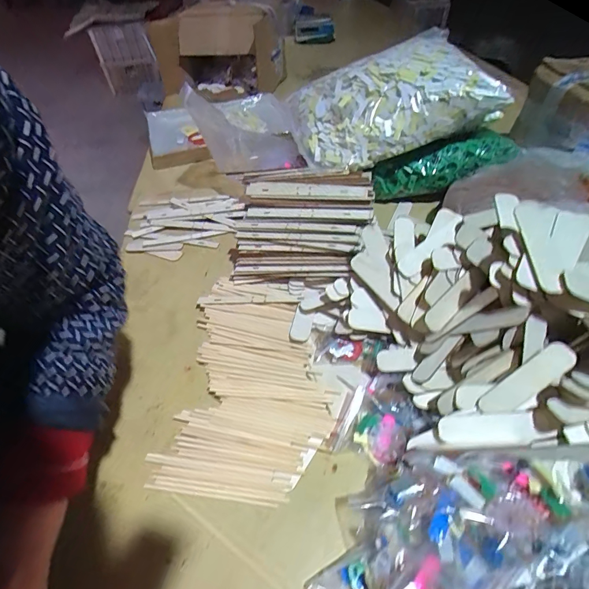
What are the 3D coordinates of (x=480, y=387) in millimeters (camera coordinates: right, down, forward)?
(197, 99, 379)

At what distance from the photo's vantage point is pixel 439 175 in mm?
667

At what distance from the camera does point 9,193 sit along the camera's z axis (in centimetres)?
19.7

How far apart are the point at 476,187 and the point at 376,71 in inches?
10.80

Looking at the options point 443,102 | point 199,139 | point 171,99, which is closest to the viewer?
point 443,102

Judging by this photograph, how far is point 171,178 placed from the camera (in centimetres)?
88.7

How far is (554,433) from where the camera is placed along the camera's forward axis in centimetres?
36.0

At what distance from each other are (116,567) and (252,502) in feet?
0.459

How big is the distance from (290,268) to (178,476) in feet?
1.053

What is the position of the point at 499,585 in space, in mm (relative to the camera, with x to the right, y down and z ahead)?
(157, 223, 274)

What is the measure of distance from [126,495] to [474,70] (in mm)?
779

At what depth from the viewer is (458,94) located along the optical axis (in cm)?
61.0

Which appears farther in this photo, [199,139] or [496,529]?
[199,139]

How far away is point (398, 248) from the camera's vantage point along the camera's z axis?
1.513 ft

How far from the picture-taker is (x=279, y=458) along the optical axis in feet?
1.336

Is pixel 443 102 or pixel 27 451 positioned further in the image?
pixel 443 102

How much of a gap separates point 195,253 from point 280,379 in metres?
0.316

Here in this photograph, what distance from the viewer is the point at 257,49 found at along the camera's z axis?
1129mm

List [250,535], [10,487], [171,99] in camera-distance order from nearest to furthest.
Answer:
1. [10,487]
2. [250,535]
3. [171,99]

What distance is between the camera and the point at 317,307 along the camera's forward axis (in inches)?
20.42

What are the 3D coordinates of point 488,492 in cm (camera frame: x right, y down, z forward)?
(16.9, 17.3, 31.2)

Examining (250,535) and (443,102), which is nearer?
(250,535)

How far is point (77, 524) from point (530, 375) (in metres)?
0.497
